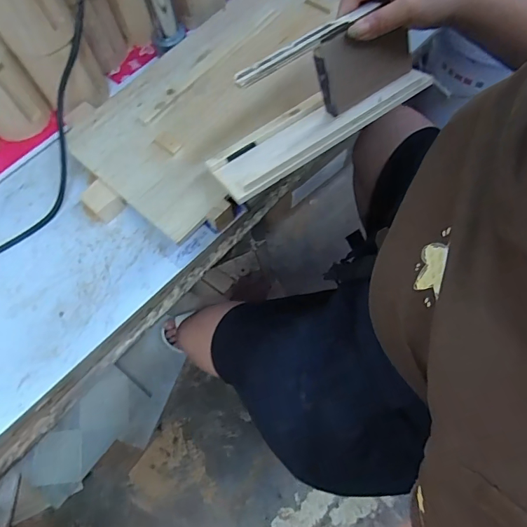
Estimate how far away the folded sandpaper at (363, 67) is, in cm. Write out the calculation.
Edge pixels: (319, 86), (408, 36)
Real span ≈ 10.0 cm
Span in the image = √((408 - 319)² + (86 - 36)²) = 102 px
Focal length ≈ 430 px
Distance from the camera = focal length · real span / span in the image = 430 · 10.0 / 102 = 42.2 cm
